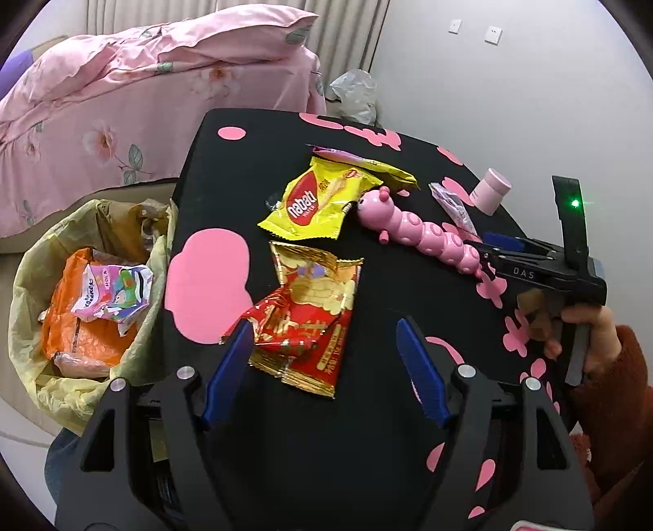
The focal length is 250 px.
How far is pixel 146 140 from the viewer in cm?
39.8

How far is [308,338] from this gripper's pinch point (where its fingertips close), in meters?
0.010

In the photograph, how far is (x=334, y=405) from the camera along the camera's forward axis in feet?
0.411

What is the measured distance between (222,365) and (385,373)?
0.107 metres

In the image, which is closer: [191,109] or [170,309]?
[170,309]

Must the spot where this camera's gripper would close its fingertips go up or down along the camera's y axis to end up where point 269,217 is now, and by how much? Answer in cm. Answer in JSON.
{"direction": "up", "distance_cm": 6.8}

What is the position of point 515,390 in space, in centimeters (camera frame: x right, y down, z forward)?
(6.9, 4.7, 6.1)

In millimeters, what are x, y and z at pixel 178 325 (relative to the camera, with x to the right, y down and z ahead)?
(-86, 39, 128)

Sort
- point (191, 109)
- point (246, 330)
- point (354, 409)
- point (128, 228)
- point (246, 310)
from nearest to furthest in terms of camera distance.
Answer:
point (246, 330) < point (354, 409) < point (246, 310) < point (128, 228) < point (191, 109)

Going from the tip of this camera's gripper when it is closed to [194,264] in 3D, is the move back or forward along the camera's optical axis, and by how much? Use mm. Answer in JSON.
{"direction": "forward", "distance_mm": 26}

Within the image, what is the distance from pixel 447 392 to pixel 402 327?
44mm

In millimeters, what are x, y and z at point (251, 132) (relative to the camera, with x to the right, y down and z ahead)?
(-97, -174, 299)

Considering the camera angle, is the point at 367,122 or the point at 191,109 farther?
the point at 367,122

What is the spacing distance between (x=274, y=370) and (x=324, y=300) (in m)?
0.051

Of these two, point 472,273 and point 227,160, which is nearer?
point 472,273

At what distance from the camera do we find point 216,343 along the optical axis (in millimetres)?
128

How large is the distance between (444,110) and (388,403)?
4.285 ft

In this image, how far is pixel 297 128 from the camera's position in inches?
13.37

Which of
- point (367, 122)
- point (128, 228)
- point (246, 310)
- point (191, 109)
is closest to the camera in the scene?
point (246, 310)

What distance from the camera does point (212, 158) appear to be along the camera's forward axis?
0.792 ft

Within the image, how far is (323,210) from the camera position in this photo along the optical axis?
0.203 meters

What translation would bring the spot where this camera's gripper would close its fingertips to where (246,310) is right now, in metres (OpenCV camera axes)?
(-0.047, -0.004, 0.018)

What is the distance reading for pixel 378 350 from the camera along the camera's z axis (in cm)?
15.4

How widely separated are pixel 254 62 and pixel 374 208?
39.3 centimetres

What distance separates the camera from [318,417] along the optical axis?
0.119 meters

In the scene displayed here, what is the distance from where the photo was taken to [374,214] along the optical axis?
0.677 ft

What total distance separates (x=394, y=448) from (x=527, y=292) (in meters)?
0.234
